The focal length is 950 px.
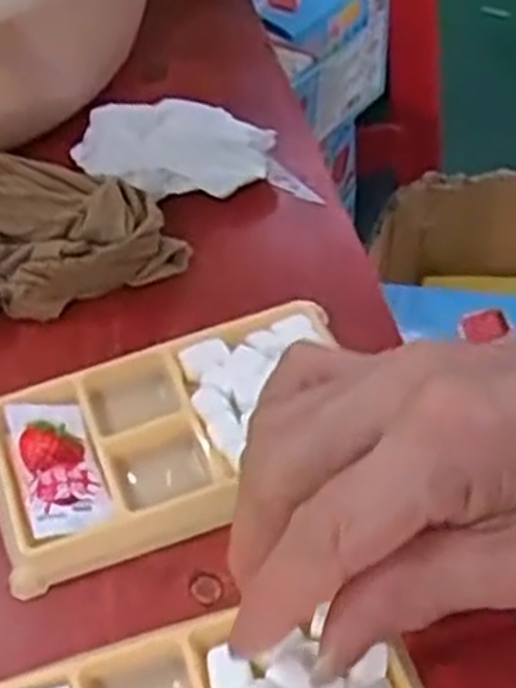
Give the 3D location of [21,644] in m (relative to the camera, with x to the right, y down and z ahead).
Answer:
(-0.075, 0.095, 0.293)

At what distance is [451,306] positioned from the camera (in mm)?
591

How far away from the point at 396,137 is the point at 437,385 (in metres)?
1.142

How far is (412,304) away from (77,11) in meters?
0.278

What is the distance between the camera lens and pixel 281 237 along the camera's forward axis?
0.412 m

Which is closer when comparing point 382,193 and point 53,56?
point 53,56

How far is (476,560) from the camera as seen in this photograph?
231 mm

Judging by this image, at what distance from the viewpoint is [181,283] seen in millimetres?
393

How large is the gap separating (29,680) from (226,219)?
0.715ft

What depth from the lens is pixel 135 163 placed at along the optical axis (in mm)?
429

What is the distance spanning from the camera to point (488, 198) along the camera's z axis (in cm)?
103.4

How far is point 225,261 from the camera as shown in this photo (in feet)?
1.326

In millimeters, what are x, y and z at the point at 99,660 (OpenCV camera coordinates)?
(-47, 95, 277)

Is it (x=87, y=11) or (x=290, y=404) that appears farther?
(x=87, y=11)

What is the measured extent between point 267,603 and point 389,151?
44.83 inches

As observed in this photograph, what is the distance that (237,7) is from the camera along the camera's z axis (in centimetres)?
53.6

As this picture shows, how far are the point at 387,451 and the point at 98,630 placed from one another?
128 millimetres

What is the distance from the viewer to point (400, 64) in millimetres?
1292

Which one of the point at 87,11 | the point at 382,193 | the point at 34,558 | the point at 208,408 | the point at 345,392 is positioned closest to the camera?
the point at 345,392

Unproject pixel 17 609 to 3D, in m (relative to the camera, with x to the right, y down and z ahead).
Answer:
(-0.078, 0.086, 0.300)

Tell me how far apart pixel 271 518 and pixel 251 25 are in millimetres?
347

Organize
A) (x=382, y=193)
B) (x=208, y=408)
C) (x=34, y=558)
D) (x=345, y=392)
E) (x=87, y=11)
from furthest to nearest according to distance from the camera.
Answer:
1. (x=382, y=193)
2. (x=87, y=11)
3. (x=208, y=408)
4. (x=34, y=558)
5. (x=345, y=392)

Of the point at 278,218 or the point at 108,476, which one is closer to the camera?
the point at 108,476
